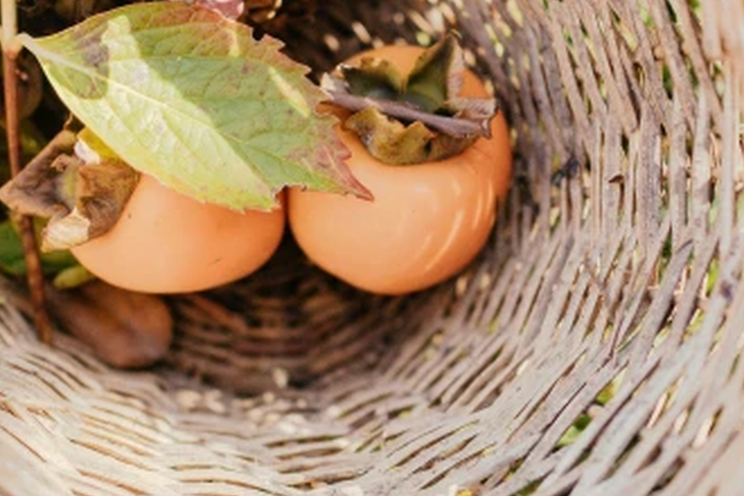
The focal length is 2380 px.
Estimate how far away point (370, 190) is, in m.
0.711
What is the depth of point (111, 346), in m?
0.763
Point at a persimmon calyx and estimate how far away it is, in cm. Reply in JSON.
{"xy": [411, 107], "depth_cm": 72.5}
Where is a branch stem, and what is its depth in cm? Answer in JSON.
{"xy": [12, 134], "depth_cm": 71.0}
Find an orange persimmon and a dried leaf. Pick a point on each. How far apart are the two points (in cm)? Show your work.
Orange persimmon: pixel (406, 208), depth ≈ 71.8 cm
Dried leaf: pixel (197, 104), depth ≈ 67.2 cm
Gap in the image plane ≈ 6.6 cm
Depth gap = 71.8 − 67.2 = 4.6 cm
Total distance = √(gap in the image plane² + depth gap²) = √(6.6² + 4.6²) = 8.0 cm
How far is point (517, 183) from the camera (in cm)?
76.9
